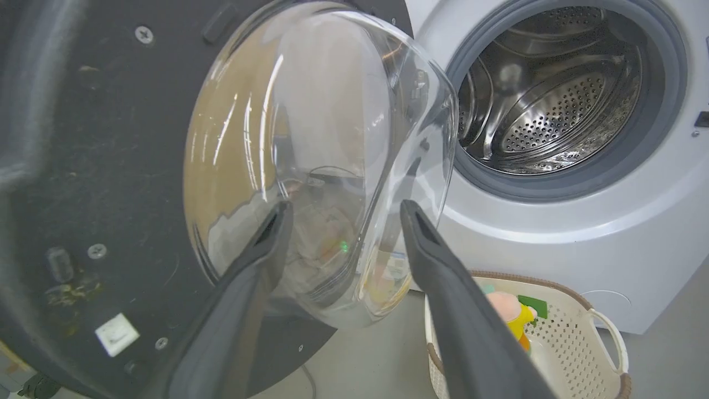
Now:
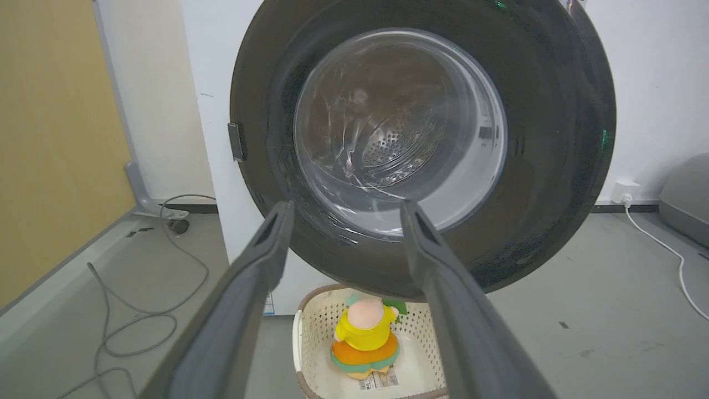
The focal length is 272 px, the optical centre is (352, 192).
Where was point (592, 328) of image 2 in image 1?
out of view
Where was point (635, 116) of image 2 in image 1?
out of view
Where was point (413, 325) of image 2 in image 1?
[549, 332]
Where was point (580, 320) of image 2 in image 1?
out of view
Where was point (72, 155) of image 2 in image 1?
hidden
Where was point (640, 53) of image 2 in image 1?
out of view
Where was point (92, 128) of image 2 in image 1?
hidden
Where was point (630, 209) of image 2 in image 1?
out of view
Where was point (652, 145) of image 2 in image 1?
out of view
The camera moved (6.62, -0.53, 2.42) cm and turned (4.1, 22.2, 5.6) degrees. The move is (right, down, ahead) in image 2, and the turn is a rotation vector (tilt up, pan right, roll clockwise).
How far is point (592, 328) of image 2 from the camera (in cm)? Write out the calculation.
Match in image 1: out of view, so can't triangulate
Depth ~ 67.8 cm
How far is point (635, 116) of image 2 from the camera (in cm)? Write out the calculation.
Match in image 1: out of view, so can't triangulate
Depth ~ 101.9 cm
